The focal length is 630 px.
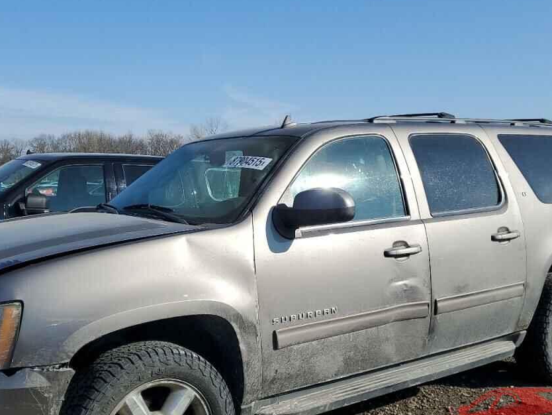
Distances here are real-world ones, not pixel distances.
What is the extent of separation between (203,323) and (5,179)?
4.95 meters

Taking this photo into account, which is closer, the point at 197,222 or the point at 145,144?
the point at 197,222

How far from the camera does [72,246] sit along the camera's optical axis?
109 inches

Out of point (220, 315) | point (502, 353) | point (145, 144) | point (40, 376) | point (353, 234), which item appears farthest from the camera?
point (145, 144)

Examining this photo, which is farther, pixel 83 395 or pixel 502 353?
pixel 502 353

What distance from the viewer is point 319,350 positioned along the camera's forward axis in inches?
130

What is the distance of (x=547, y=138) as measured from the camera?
4.97 metres

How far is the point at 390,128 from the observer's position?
4026mm

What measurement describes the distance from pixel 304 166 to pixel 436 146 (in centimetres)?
114

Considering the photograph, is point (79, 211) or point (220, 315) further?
point (79, 211)

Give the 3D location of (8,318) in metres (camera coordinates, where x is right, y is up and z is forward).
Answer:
(-1.07, -0.44, 2.47)

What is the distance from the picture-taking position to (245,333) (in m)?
3.04

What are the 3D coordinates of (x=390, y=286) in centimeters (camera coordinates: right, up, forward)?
(64, -44, 357)

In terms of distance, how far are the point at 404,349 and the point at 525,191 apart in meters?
1.61

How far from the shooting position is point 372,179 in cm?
379

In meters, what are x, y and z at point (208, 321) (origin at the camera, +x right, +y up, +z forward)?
(-0.32, -0.55, 3.02)

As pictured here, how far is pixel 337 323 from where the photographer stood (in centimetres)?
335

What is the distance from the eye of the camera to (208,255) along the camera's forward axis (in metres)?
2.98

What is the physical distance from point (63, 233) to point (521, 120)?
3809mm

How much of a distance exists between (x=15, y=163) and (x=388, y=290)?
18.0ft

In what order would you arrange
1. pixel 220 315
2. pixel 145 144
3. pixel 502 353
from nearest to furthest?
pixel 220 315
pixel 502 353
pixel 145 144

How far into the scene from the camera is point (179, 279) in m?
2.86

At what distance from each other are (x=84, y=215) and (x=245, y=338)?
1304 millimetres
